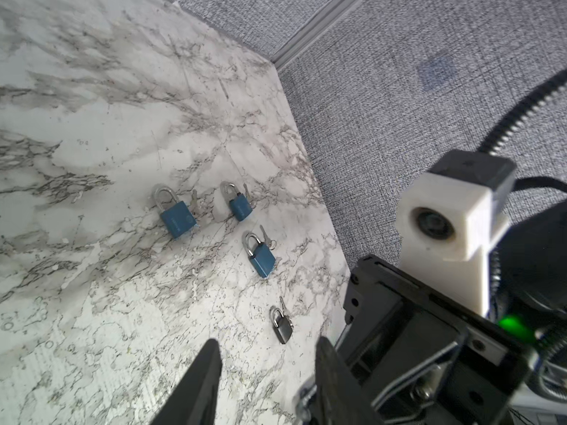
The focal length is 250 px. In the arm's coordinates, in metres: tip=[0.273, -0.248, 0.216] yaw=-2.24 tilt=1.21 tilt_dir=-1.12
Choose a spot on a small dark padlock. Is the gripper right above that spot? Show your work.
Small dark padlock: at (281, 322)
Going straight down, the gripper lands at: (82, 363)
Offset right in the image ≈ 0.267 m
Offset up in the image ≈ 0.056 m
Image right, in the arm's axes = (cos(yaw), sin(yaw)) = (cos(-2.24), sin(-2.24)) = (-0.620, -0.784)
Image up, in the arm's axes = (-sin(yaw), cos(yaw)) = (0.784, -0.620)
Move = offset right * image right + offset up * image up = 0.267 * (-0.620, -0.784) + 0.056 * (0.784, -0.620) = (-0.122, -0.244) m
Target = tip + move = (0.273, -0.248) + (-0.122, -0.244) = (0.151, -0.492) m
Length of the move = sqrt((-0.122)^2 + (-0.244)^2) = 0.273 m
Lined up (within 0.02 m)? 0.273 >= 0.02, so no
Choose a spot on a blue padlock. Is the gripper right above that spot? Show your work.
Blue padlock: at (240, 205)
Going straight down, the gripper lands at: (82, 363)
Offset right in the image ≈ 0.156 m
Offset up in the image ≈ 0.214 m
Image right, in the arm's axes = (cos(yaw), sin(yaw)) = (cos(-2.24), sin(-2.24)) = (-0.620, -0.784)
Image up, in the arm's axes = (-sin(yaw), cos(yaw)) = (0.784, -0.620)
Move = offset right * image right + offset up * image up = 0.156 * (-0.620, -0.784) + 0.214 * (0.784, -0.620) = (0.071, -0.255) m
Target = tip + move = (0.273, -0.248) + (0.071, -0.255) = (0.344, -0.503) m
Length of the move = sqrt(0.071^2 + (-0.255)^2) = 0.265 m
Lined up (within 0.02 m)? 0.265 >= 0.02, so no
